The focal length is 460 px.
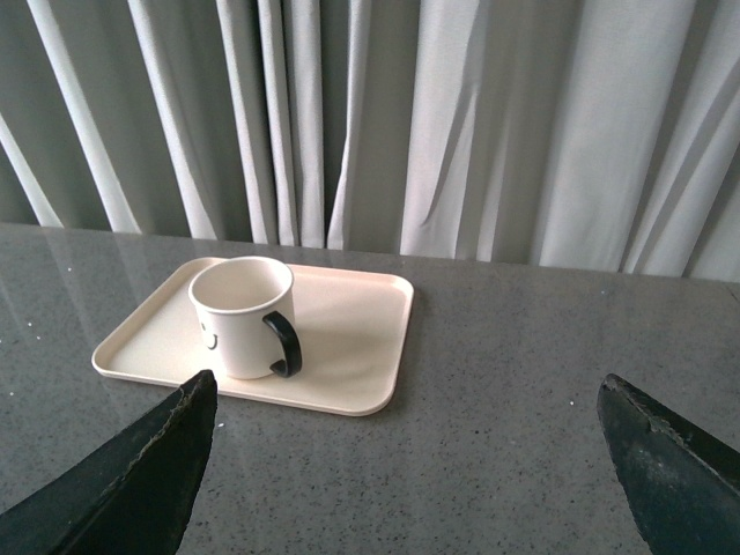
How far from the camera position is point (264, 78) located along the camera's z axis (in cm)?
56.2

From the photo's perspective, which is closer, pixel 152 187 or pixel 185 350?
pixel 185 350

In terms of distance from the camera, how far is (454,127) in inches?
20.28

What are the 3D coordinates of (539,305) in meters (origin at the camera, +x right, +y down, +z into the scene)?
(0.202, 0.027, 0.550)

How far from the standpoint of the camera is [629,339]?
0.496m

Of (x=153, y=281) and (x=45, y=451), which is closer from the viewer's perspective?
(x=45, y=451)

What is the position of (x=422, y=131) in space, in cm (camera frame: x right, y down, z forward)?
(6.1, -17.6, 53.4)

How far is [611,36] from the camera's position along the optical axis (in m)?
0.455

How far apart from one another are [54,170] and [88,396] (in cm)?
45.0

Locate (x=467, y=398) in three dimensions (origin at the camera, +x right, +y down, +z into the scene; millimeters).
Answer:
(90, 106, 424)

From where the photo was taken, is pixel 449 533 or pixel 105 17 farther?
pixel 105 17

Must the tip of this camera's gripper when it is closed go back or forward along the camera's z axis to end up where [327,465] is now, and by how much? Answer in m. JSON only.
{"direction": "forward", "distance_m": 0.263}

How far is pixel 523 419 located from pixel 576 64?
0.373 m

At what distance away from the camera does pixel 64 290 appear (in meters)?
0.580

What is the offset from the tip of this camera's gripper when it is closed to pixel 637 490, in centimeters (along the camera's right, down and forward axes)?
(4.3, 1.7, -1.4)

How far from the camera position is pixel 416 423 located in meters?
0.399

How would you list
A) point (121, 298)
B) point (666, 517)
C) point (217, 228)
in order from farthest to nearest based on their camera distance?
point (217, 228)
point (121, 298)
point (666, 517)

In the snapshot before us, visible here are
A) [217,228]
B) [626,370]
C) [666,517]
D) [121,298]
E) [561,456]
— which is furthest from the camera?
[217,228]

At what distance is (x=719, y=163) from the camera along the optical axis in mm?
494

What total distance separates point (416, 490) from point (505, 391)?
13.7cm

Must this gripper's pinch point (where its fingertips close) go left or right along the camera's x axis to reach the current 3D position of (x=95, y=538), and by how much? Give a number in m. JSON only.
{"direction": "left", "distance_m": 0.045}

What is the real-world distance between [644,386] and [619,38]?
34.3cm

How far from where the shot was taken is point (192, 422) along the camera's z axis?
86 mm

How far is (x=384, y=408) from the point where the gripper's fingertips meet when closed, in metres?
0.327

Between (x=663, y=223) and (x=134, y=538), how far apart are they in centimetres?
63.1

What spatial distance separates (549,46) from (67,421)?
0.599 meters

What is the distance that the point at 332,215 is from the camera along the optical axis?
2.124 ft
